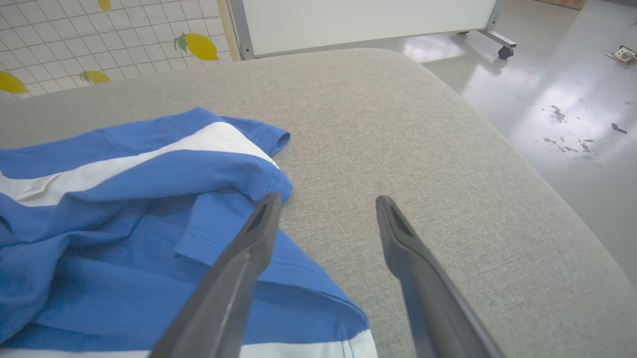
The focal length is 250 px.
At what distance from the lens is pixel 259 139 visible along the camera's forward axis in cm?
21.9

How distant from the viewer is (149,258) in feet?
0.546

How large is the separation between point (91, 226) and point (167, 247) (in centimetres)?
5.5

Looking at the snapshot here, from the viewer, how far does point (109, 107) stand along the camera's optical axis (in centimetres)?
28.1

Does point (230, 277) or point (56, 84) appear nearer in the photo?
point (230, 277)

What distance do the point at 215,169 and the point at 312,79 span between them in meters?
0.206

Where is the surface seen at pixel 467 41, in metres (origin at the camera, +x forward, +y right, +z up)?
(1.240, 0.770, 0.710)

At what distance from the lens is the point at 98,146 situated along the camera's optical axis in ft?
0.684

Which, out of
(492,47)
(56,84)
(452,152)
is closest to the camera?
(452,152)

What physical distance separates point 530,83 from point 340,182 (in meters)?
1.244

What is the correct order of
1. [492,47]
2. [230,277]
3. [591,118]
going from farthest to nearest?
[492,47]
[591,118]
[230,277]

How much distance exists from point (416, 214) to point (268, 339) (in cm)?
13.6

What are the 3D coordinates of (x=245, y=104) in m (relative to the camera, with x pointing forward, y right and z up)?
(0.280, -0.083, 0.085)

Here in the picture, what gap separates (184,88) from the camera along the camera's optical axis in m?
0.308

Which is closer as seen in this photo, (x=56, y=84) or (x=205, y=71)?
(x=205, y=71)

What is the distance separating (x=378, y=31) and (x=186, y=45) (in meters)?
0.751

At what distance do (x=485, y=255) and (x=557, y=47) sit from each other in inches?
66.35

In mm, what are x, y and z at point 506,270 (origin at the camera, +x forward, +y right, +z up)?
(169, 132, -65)

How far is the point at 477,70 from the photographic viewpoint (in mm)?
1060

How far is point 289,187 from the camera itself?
0.191 m

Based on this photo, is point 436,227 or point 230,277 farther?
point 436,227

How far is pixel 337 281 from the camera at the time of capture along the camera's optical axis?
0.162 m

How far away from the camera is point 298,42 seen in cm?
97.9
